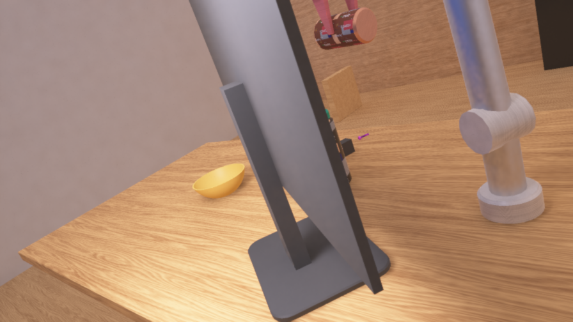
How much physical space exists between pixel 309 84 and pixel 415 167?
572mm

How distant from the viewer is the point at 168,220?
958 millimetres

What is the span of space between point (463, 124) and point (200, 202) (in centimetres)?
66.4

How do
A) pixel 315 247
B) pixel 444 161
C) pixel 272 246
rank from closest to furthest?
pixel 315 247, pixel 272 246, pixel 444 161

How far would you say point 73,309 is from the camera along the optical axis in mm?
2299

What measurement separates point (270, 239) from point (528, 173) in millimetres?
417

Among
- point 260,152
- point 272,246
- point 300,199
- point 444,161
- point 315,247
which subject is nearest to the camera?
point 300,199

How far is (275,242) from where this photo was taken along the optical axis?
66.7cm

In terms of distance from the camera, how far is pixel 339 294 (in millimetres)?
502

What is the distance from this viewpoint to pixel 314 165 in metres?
0.31

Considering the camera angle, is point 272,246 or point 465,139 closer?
point 465,139

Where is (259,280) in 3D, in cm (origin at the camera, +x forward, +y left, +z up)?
(58.4, 3.9, -17.2)

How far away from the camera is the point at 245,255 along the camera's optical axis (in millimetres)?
680

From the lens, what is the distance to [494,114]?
0.48 metres

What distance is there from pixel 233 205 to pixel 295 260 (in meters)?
0.36

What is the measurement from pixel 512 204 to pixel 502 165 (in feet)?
0.16

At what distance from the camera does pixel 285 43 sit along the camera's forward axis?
0.25 metres

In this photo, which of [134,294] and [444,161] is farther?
[444,161]

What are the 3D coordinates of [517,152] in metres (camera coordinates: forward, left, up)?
(0.500, -0.285, 0.011)

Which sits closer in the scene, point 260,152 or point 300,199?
point 300,199

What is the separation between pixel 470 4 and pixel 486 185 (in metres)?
0.24

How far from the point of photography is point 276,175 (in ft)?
1.75

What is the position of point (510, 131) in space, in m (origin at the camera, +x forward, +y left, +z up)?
(0.482, -0.266, 0.035)
